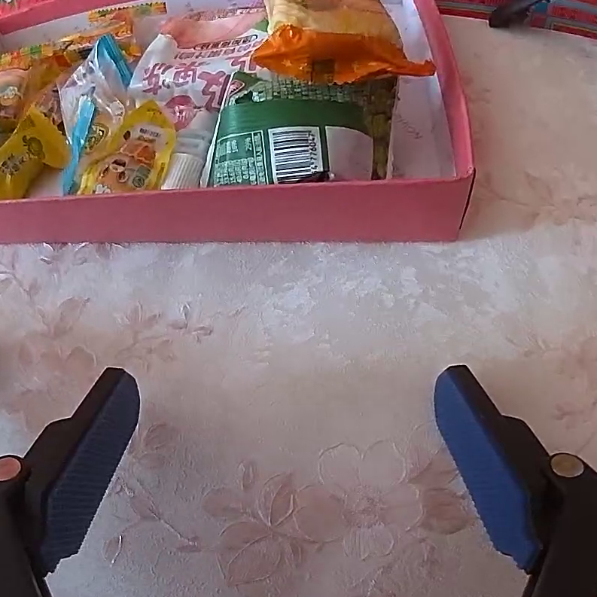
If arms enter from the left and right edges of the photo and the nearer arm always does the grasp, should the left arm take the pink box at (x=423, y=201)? no
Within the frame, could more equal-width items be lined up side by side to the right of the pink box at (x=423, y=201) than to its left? no
